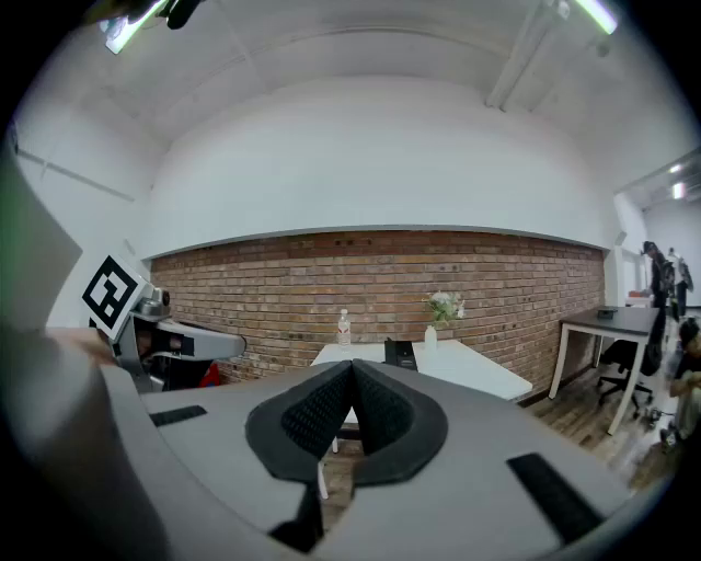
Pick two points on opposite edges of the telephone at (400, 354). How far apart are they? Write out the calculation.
True span ≈ 12.0 cm
Endpoints: (384, 353), (414, 356)
Apparent span = √((414 − 384)² + (356 − 353)²) = 30 px
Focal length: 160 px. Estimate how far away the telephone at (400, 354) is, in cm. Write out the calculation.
Distance from the camera = focal length × true span / apparent span = 160 × 12.0 / 30 = 64.0 cm
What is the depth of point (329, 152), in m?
0.915
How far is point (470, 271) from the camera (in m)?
0.933
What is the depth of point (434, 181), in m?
0.849
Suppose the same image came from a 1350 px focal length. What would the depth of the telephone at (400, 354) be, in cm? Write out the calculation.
Distance from the camera = focal length × true span / apparent span = 1350 × 12.0 / 30 = 540.0 cm
